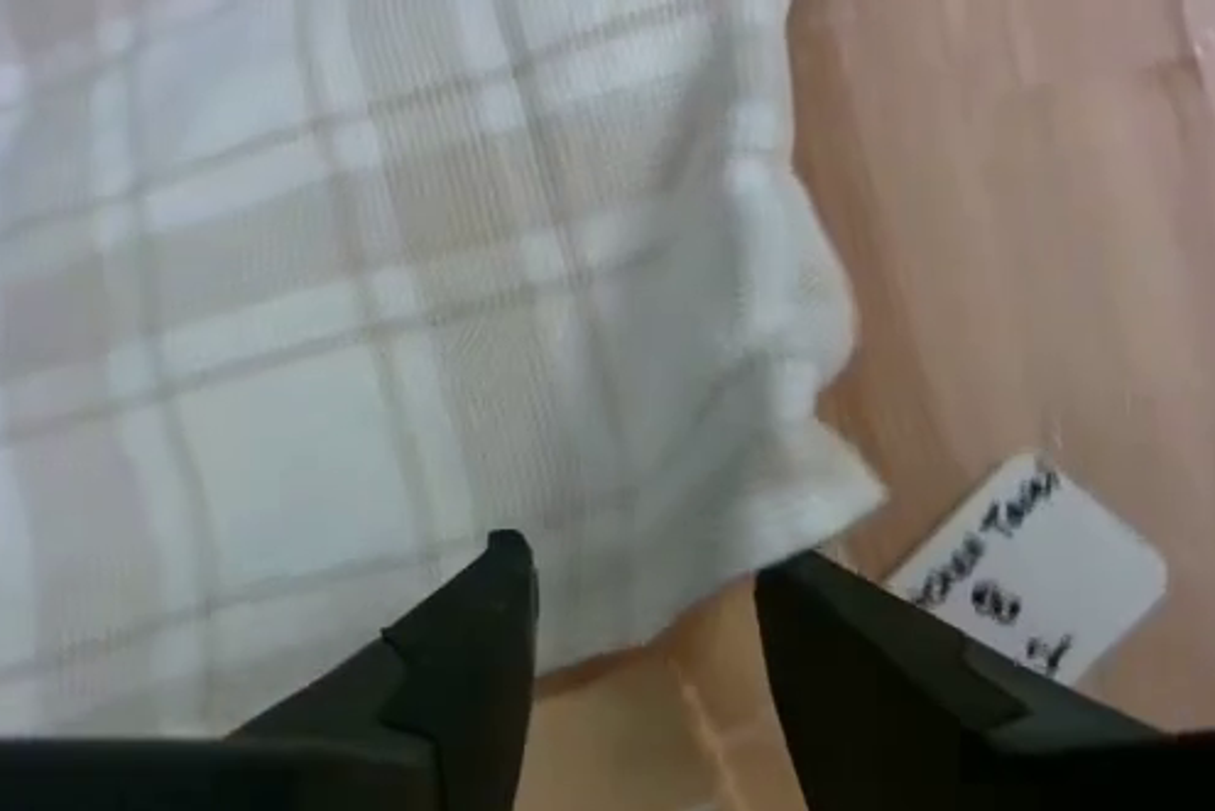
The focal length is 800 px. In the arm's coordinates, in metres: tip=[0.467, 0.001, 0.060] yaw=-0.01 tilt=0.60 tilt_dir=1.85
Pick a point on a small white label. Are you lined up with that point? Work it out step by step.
Small white label: at (1037, 569)
Where the gripper would land, going straight down: (699, 589)
Offset right in the picture: about 0.065 m
Offset up in the picture: about 0.004 m
Picture right, in the arm's axes = (cos(yaw), sin(yaw)) = (cos(-0.01), sin(-0.01)) = (1.000, -0.010)
Picture up, in the arm's axes = (-sin(yaw), cos(yaw)) = (0.010, 1.000)
Move = offset right * picture right + offset up * picture up = 0.065 * (1.000, -0.010) + 0.004 * (0.010, 1.000) = (0.065, 0.003) m
New position = tip + move = (0.467, 0.001) + (0.065, 0.003) = (0.532, 0.004) m
Distance to move = sqrt(0.065^2 + 0.003^2) = 0.065 m
Lined up (within 0.02 m)? 0.065 >= 0.02, so no
